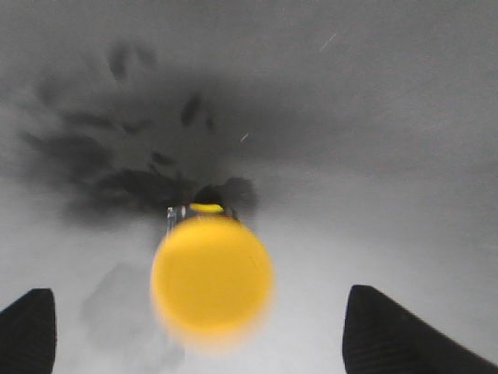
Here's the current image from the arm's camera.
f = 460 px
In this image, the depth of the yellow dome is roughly thirteen centimetres.
